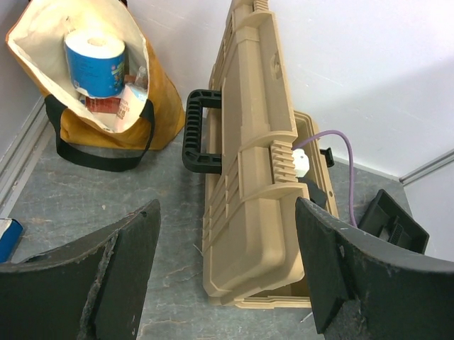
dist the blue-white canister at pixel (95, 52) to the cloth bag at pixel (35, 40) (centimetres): 9.9
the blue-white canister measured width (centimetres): 10.9
